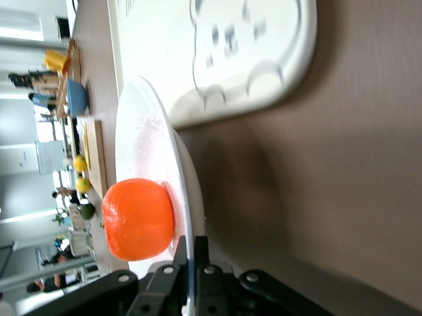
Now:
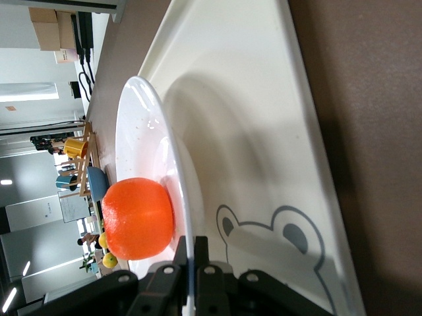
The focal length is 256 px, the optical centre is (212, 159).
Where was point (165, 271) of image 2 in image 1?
on the gripper
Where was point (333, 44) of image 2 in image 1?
out of view
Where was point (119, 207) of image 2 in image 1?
moved
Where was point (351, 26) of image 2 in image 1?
out of view
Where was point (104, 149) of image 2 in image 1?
[87, 59]
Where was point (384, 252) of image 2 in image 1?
out of view
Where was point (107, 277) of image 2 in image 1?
on the gripper
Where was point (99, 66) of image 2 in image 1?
out of view
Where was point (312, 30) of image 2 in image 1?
out of view
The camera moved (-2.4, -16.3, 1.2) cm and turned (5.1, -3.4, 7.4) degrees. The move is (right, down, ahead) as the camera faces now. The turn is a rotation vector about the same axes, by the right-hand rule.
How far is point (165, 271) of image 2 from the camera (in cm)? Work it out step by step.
Same point in image 1: it moves with the camera, so can't triangulate
Depth by eye ≈ 11.7 cm
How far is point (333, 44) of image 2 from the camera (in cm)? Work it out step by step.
Same point in image 1: out of view, so can't triangulate
Depth by eye ≈ 10.2 cm
